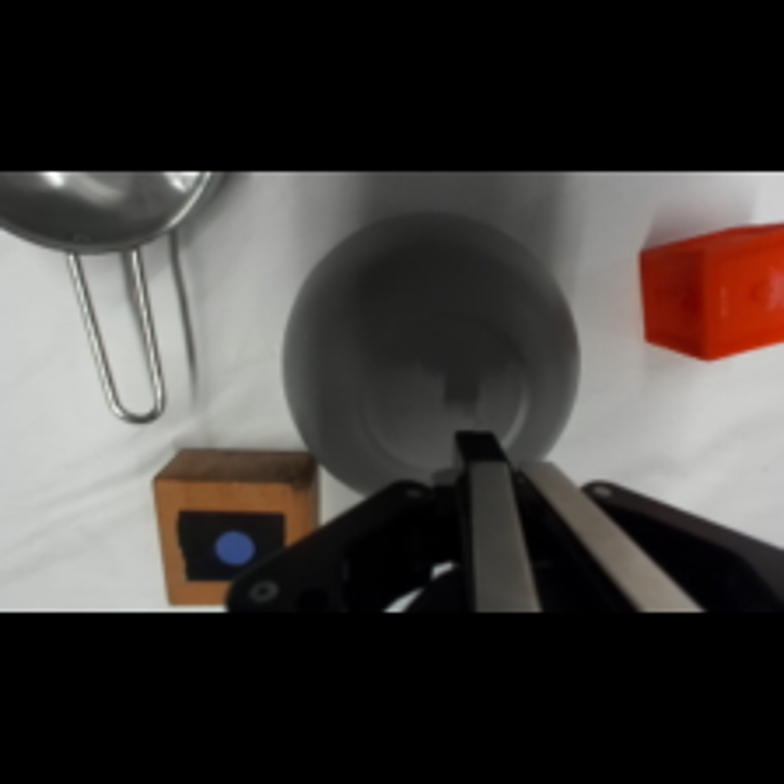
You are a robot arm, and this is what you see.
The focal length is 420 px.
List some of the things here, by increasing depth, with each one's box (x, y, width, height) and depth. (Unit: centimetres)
gray bowl: [284, 217, 297, 277]; 20.1 cm
metal pan: [0, 172, 220, 252]; 21.0 cm
red plastic block: [640, 224, 144, 136]; 21.3 cm
wooden block: [154, 452, 164, 154]; 24.8 cm

